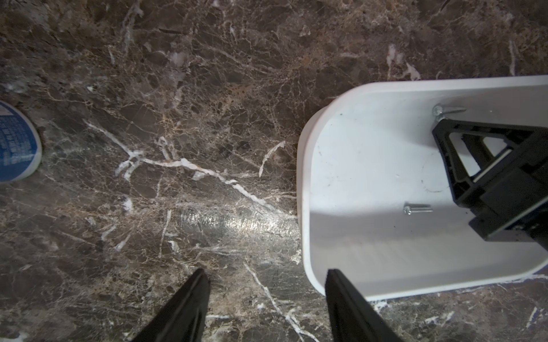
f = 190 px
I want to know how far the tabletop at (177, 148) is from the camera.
17.6 centimetres or so.
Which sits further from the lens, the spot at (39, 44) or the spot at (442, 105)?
the spot at (442, 105)
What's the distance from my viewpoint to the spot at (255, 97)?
It's 17.2 centimetres away.
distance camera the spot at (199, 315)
About 7.9 centimetres.
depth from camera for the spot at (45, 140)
Estimated at 16.4 centimetres.
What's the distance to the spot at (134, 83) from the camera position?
Roughly 16.0 centimetres.
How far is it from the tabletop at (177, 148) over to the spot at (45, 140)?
It comes to 10.9 centimetres.
